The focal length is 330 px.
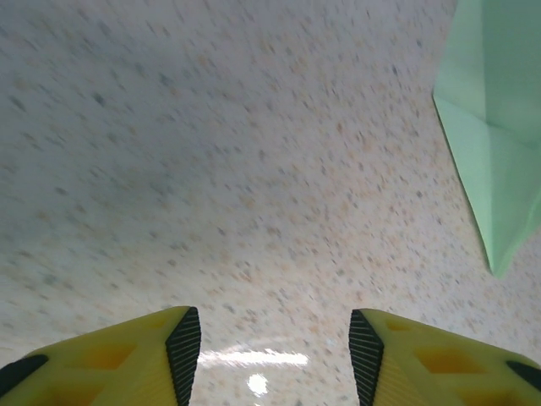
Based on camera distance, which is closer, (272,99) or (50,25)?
(50,25)

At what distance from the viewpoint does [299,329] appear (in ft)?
0.560

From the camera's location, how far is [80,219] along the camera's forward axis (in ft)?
0.431

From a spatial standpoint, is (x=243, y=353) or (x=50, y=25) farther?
(x=243, y=353)

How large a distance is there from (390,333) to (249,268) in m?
0.094

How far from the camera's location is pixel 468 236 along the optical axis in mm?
217

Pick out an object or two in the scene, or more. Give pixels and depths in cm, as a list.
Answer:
- plane (499, 145): 22.5 cm

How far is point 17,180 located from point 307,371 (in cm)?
15.9

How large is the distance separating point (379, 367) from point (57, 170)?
0.428 feet

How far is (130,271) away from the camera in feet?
0.456

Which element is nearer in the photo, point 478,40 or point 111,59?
point 111,59

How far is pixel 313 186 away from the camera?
17.1cm

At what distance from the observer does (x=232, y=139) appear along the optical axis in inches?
6.06

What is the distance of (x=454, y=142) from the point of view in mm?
209

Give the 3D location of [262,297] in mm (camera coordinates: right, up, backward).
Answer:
(-4, -47, -162)

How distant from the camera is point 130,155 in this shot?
0.451 ft

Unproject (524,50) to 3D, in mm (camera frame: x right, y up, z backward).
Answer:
(181, 108, -232)

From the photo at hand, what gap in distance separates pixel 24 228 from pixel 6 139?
0.034m
